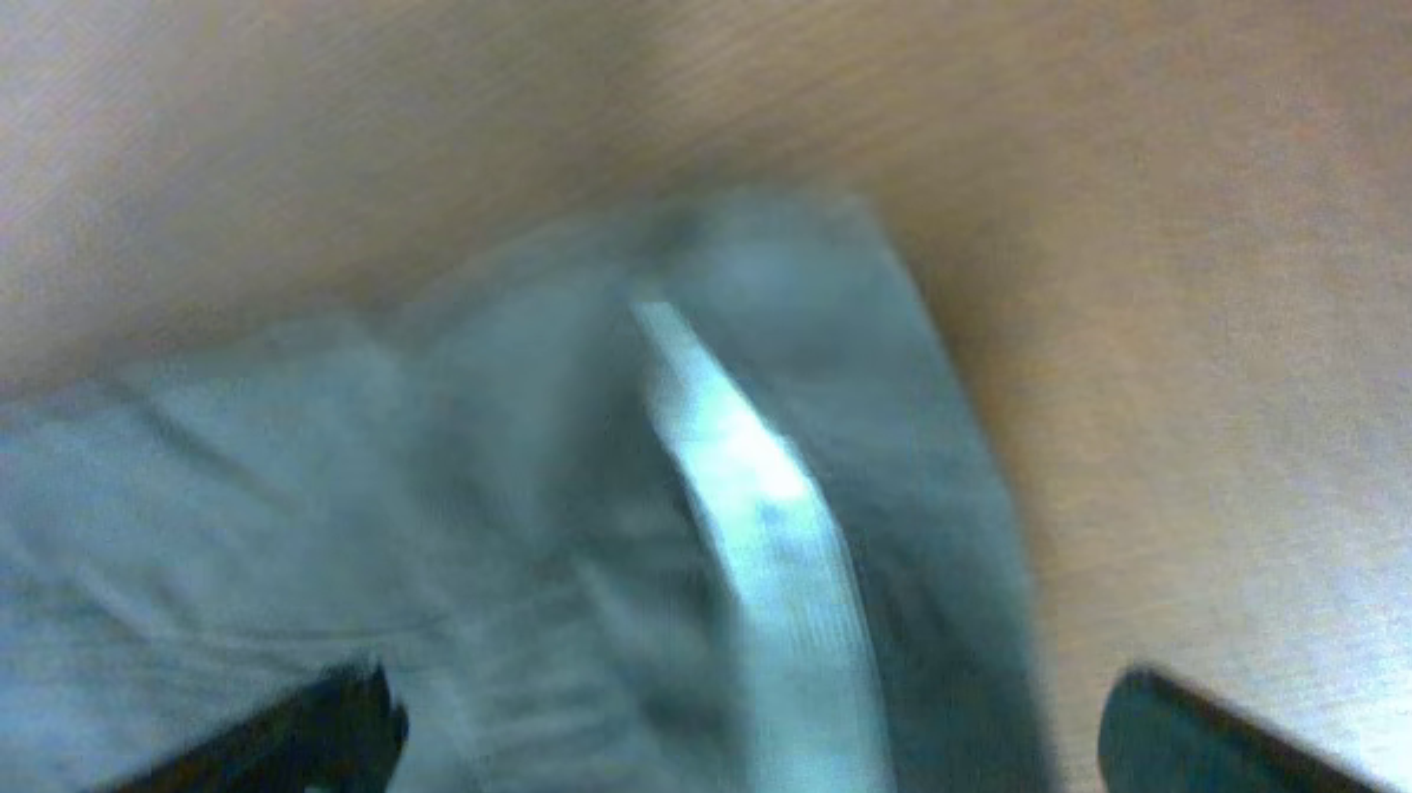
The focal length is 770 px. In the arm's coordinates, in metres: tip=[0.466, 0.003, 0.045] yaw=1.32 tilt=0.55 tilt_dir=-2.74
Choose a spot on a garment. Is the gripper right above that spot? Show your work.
Garment: at (381, 485)
Spot straight below the gripper: (843, 609)
Gap right in the picture ≈ -0.112 m
Gap up in the picture ≈ 0.020 m
Picture right, in the arm's axes = (cos(yaw), sin(yaw)) = (cos(1.32), sin(1.32)) = (0.248, 0.969)
Picture up, in the arm's axes = (-sin(yaw), cos(yaw)) = (-0.969, 0.248)
Move = gap right · picture right + gap up · picture up = -0.112 · (0.248, 0.969) + 0.020 · (-0.969, 0.248) = (-0.047, -0.104) m
New position = tip + move = (0.466, 0.003) + (-0.047, -0.104) = (0.419, -0.101) m
Distance to move = √((-0.047)² + (-0.104)²) = 0.114 m
Lined up (within 0.02 m)? 0.114 ≥ 0.02, so no
